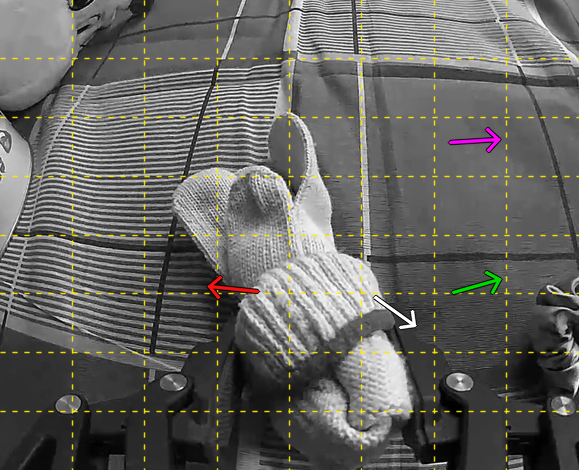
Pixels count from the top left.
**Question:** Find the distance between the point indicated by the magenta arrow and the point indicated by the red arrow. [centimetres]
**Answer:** 14.1 centimeters

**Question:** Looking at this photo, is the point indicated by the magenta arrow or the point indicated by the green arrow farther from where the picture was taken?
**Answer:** the point indicated by the magenta arrow

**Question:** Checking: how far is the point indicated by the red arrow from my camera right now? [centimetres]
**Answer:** 13.4 centimeters

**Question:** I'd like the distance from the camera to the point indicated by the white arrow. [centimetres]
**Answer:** 11.8 centimeters

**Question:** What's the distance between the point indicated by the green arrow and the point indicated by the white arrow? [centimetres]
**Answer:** 3.8 centimeters

